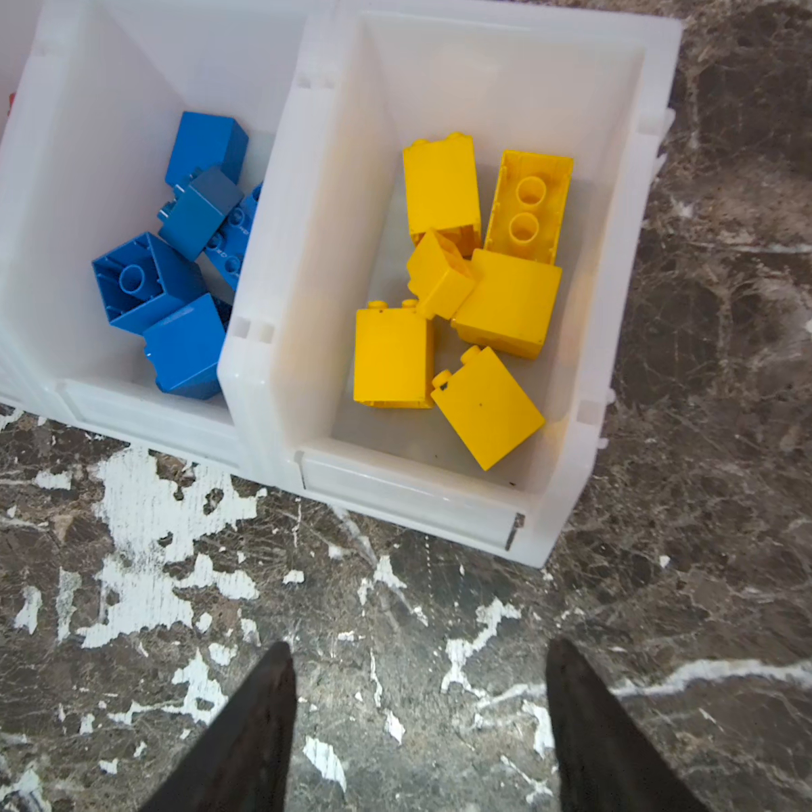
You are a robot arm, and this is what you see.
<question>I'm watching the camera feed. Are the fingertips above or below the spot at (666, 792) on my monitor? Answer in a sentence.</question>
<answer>In the photo, the fingertips are above the spot at (666, 792).</answer>
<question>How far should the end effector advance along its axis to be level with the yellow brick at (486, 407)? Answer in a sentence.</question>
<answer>Moving straight along its axis, the tool tip reaches the level of the yellow brick at (486, 407) after 107 millimeters.</answer>
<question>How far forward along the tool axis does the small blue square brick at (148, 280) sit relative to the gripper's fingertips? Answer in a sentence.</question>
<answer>For the fingertips to be even with the small blue square brick at (148, 280), the arm must advance 154 millimeters.</answer>
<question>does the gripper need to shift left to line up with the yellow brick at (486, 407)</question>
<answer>no</answer>
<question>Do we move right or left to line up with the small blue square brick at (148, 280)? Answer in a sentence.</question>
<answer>From the hand's current position, the small blue square brick at (148, 280) is to the left.</answer>
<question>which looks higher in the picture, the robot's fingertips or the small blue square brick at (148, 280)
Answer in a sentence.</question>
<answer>The small blue square brick at (148, 280) is higher in the picture.</answer>
